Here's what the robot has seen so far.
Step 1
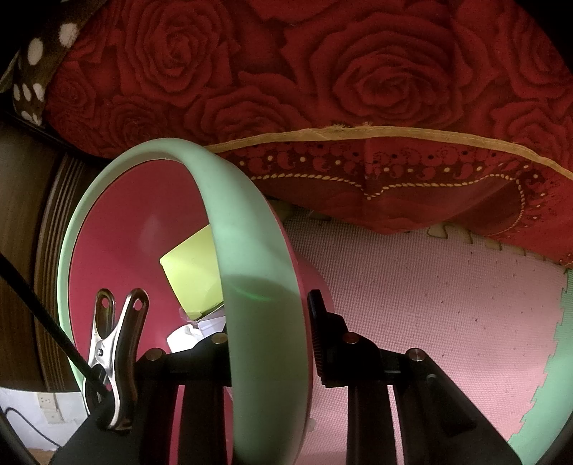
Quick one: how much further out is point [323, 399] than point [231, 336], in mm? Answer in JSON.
{"answer_mm": 131}
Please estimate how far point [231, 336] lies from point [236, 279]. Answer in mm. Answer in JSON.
{"answer_mm": 19}
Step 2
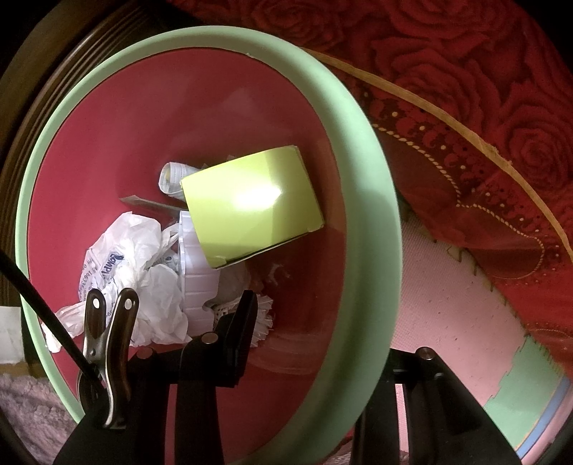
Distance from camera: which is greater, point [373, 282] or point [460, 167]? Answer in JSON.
{"answer": "point [460, 167]"}
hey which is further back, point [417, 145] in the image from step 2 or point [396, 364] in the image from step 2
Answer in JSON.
{"answer": "point [417, 145] in the image from step 2"}
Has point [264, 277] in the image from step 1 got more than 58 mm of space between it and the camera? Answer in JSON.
{"answer": true}
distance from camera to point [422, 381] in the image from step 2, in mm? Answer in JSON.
{"answer_mm": 51}
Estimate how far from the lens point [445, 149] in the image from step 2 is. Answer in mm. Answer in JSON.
{"answer_mm": 134}
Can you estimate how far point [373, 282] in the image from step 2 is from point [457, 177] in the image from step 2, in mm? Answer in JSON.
{"answer_mm": 183}
